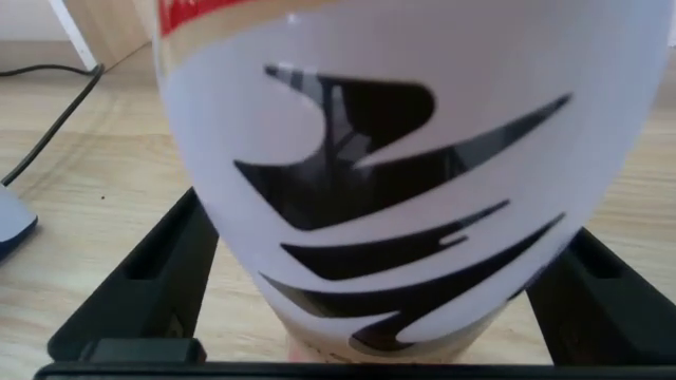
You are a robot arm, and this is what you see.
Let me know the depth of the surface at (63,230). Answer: Its depth is about 23.6 cm.
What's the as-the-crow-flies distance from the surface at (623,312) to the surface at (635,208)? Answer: Approximately 20.1 cm.
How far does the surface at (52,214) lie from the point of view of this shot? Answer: Approximately 24.9 cm.
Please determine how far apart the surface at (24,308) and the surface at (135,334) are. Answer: I'd say 19.2 cm.
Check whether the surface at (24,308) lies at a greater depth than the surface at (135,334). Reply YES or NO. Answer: YES
